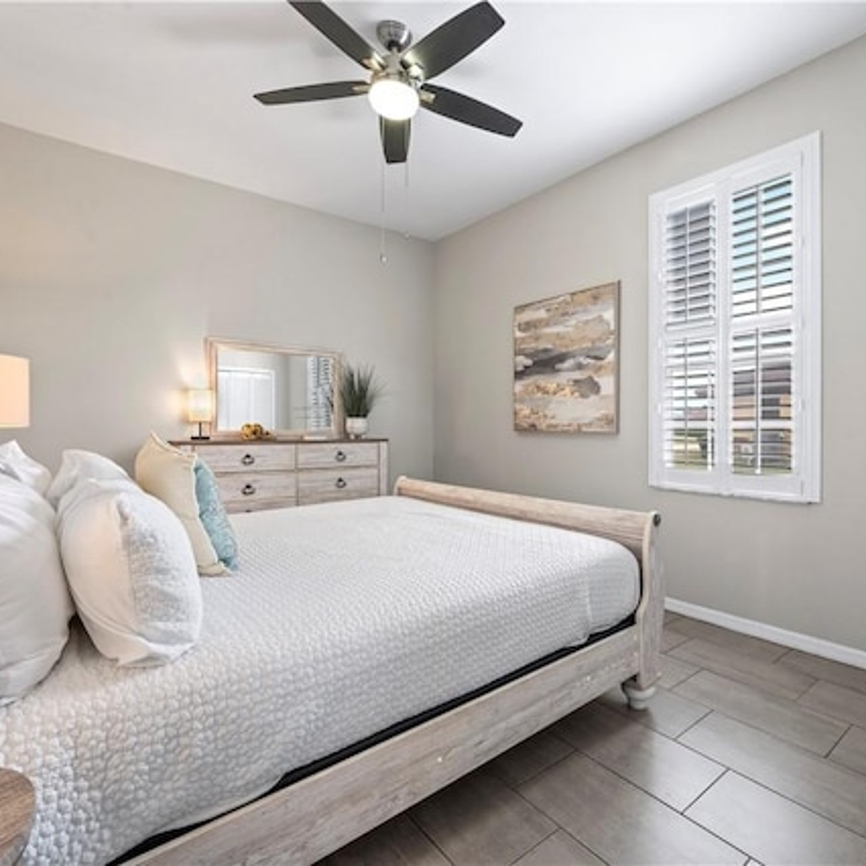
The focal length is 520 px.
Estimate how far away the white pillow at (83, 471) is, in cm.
158.4
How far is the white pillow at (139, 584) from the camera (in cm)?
104.8
